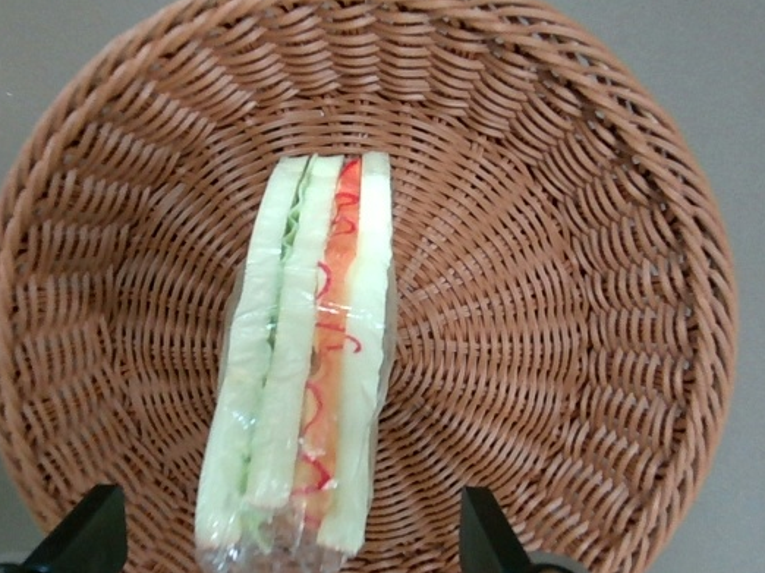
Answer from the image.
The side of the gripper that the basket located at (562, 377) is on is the right.
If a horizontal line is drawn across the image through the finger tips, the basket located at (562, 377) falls above it.
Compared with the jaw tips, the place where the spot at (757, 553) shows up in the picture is lower.
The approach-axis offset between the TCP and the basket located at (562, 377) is 10 cm.
